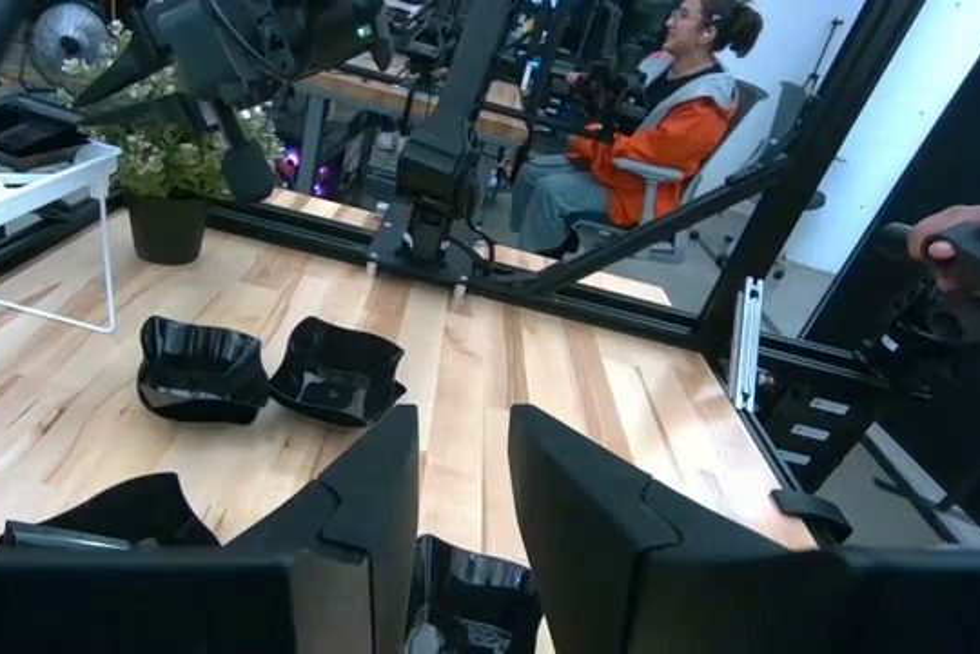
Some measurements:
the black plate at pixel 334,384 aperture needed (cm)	9.1
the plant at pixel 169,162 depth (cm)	49.5
